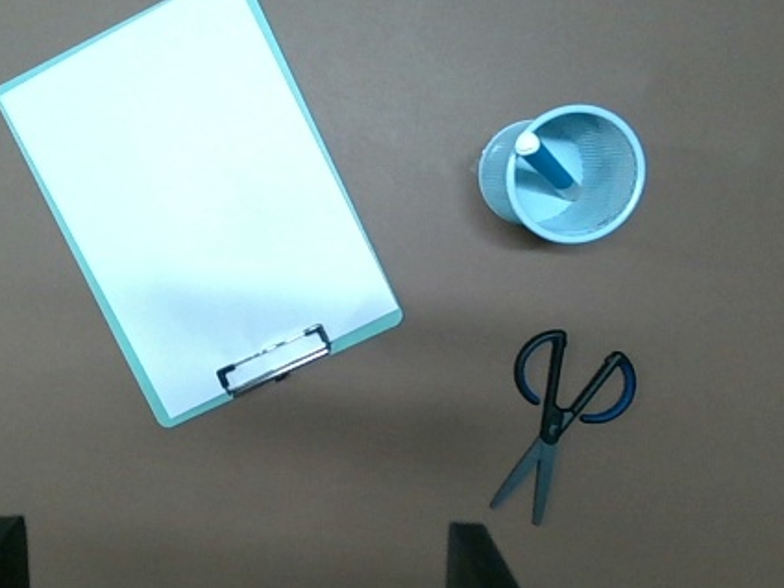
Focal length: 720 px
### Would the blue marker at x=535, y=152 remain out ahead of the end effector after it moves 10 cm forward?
Yep.

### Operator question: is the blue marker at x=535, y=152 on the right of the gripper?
Yep.

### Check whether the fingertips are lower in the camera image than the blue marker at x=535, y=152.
Yep.

